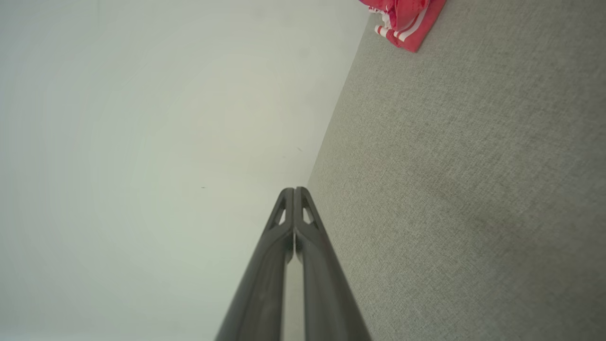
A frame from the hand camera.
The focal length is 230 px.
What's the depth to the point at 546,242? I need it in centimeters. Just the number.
11.1
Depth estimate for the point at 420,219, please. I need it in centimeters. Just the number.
18.5
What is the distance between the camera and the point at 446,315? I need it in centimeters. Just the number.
15.1
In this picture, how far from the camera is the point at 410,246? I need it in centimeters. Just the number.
18.8
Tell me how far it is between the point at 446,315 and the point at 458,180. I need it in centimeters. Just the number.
9.2
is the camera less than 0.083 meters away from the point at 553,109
No.
